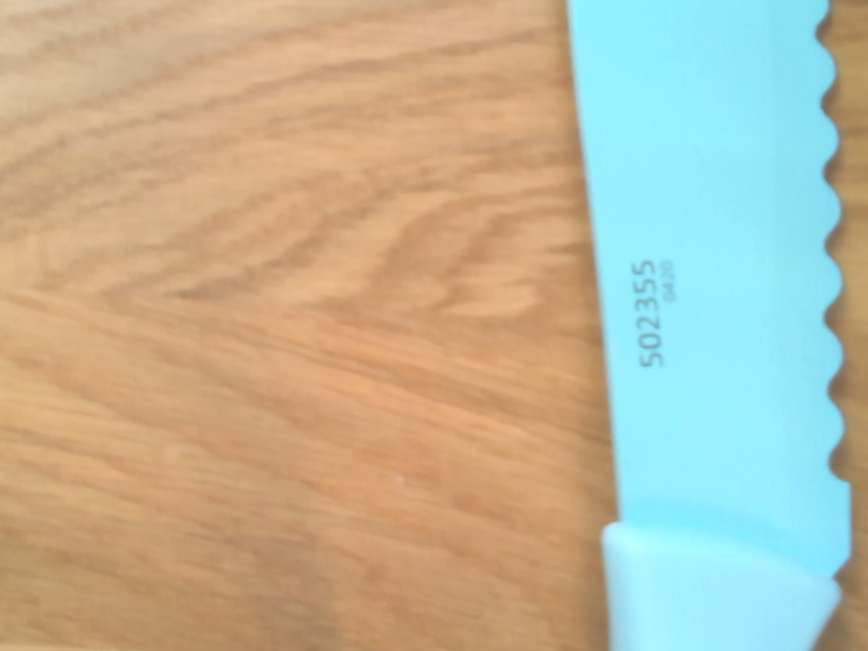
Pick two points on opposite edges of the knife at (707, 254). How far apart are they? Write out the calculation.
Real span ≈ 3.1 cm
Endpoints: (598, 262), (826, 247)
Span in the image = √((826 − 598)² + (262 − 247)²) = 228 px
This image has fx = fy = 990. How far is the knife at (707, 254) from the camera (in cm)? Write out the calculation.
Distance from the camera = focal length × real span ÷ span in the image = 990 × 3.1 ÷ 228 = 13.5 cm
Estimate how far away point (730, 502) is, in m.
0.133
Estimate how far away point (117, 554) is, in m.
0.139
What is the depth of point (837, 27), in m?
0.142
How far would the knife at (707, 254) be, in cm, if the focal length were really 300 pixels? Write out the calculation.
Distance from the camera = focal length × real span ÷ span in the image = 300 × 3.1 ÷ 228 = 4.1 cm
